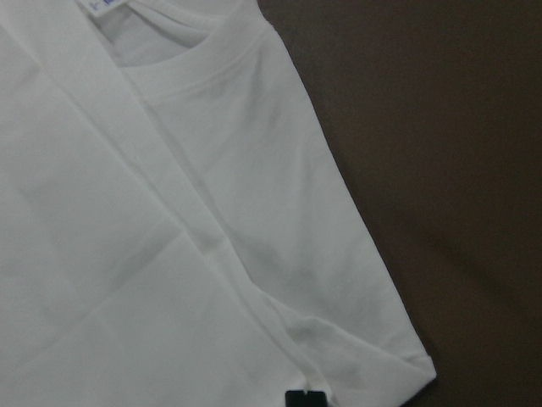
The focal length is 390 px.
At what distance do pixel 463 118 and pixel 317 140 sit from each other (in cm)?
7.0

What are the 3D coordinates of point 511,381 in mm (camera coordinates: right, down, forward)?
(98, 73, 159)

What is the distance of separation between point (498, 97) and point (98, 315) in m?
0.223

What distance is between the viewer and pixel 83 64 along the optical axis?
236mm

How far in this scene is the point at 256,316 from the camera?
0.184m

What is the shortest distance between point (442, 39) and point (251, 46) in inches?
3.86

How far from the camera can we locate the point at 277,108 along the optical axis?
20.4 centimetres

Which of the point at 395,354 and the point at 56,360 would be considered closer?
the point at 395,354

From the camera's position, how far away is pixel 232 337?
18.4 cm

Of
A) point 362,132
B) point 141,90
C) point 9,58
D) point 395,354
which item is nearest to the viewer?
point 395,354

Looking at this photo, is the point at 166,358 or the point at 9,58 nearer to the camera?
the point at 166,358

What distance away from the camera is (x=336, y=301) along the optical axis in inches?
7.01

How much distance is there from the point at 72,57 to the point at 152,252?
0.443 ft

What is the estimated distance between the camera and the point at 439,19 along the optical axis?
0.198m

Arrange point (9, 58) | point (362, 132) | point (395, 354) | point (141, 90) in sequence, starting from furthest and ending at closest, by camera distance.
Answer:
point (9, 58) → point (141, 90) → point (362, 132) → point (395, 354)

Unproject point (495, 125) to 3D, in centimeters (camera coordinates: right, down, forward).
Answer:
(10.4, -3.5, 18.2)

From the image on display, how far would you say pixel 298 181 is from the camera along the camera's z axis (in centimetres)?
19.3

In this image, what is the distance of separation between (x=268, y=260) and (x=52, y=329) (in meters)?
0.120

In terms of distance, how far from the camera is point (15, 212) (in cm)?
22.5

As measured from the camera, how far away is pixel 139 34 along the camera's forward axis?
0.233 meters

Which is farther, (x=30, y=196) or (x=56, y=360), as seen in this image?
(x=30, y=196)

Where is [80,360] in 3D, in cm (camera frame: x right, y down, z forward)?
(-9.6, 8.0, 19.7)

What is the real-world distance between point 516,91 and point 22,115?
272mm
